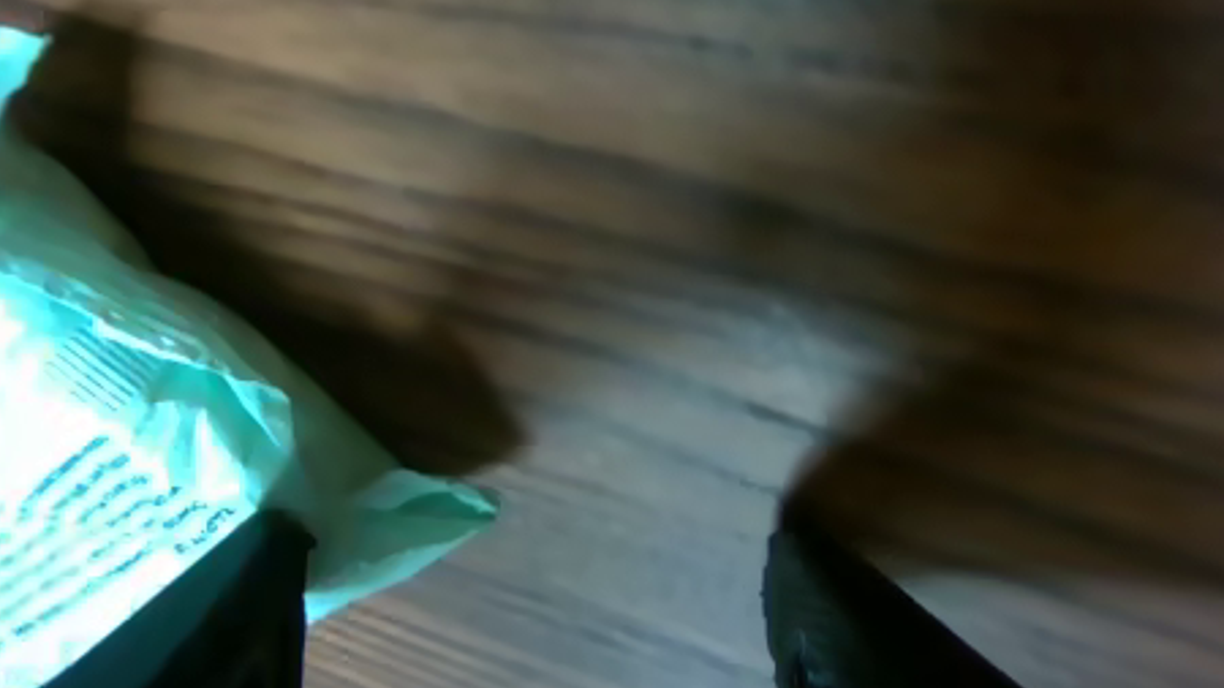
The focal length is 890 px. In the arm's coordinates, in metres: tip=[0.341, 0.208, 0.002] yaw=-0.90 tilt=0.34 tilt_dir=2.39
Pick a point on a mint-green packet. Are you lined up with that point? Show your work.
Mint-green packet: at (17, 417)
Spot straight below the gripper: (583, 499)
Gap right in the picture ~ -0.054 m
Gap up in the picture ~ 0.016 m
Picture right, in the arm's axes = (cos(yaw), sin(yaw)) = (cos(-0.90), sin(-0.90)) = (0.622, -0.783)
Picture up, in the arm's axes = (-sin(yaw), cos(yaw)) = (0.783, 0.622)
Move = gap right * picture right + gap up * picture up = -0.054 * (0.622, -0.783) + 0.016 * (0.783, 0.622) = (-0.021, 0.052) m
Target = tip + move = (0.341, 0.208) + (-0.021, 0.052) = (0.320, 0.260) m
Distance to move = sqrt((-0.021)**2 + 0.052**2) = 0.056 m
Lined up (within 0.02 m)? 0.056 >= 0.02, so no
